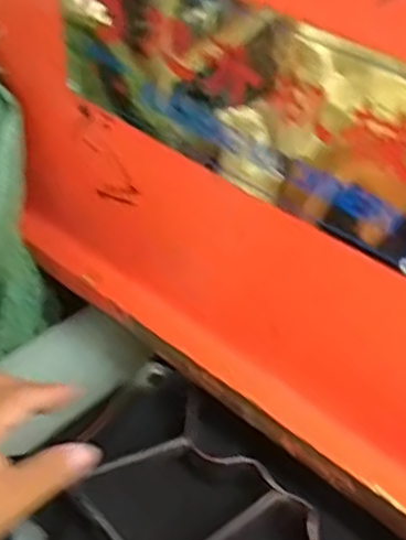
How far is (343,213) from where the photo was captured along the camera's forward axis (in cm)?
64.9

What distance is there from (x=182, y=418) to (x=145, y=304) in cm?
9.3

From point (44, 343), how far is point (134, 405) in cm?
13.8

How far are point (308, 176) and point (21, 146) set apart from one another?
22.8cm

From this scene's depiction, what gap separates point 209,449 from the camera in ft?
1.716

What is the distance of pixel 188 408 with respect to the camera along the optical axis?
545 millimetres

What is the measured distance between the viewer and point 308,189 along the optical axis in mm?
633

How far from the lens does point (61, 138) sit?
1.937ft

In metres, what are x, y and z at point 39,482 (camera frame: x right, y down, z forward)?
(-0.093, 0.121, 0.413)

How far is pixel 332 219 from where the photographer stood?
650 mm

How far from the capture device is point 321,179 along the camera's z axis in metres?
0.635

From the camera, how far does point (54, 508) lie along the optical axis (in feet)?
1.650

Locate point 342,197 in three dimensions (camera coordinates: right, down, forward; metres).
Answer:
(0.113, -0.057, 0.642)

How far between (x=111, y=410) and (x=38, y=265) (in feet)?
0.530

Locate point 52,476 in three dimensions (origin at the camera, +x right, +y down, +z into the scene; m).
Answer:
(-0.086, 0.118, 0.417)

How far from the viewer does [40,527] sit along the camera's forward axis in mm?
510
